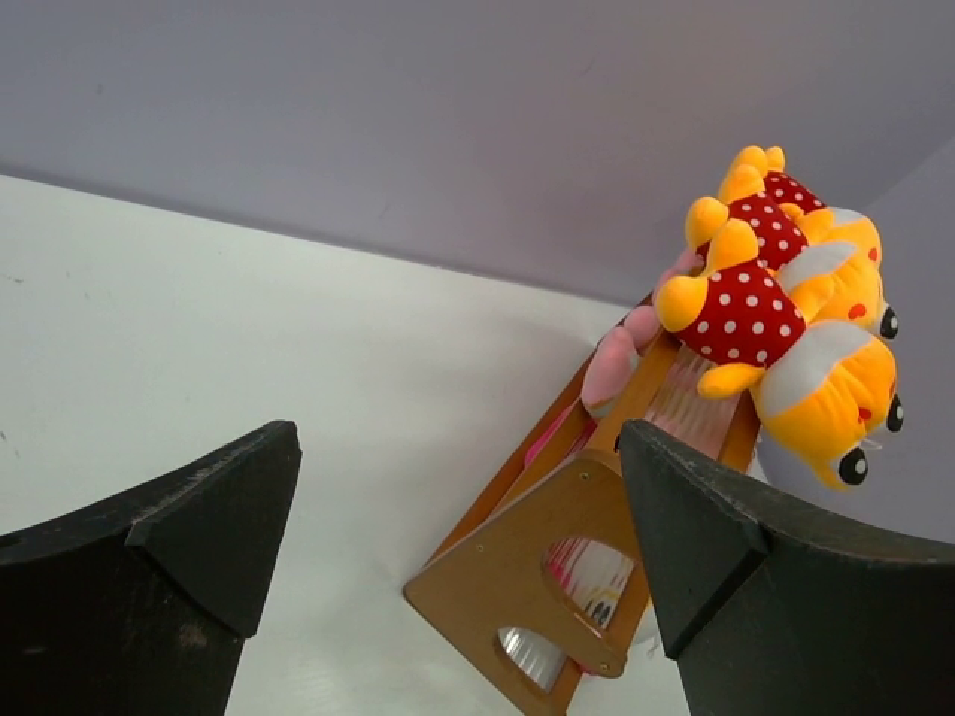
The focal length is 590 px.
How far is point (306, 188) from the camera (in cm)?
67.0
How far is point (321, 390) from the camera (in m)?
0.621
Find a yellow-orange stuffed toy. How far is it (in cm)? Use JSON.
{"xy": [816, 376], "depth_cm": 39.1}
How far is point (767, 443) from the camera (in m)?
0.958
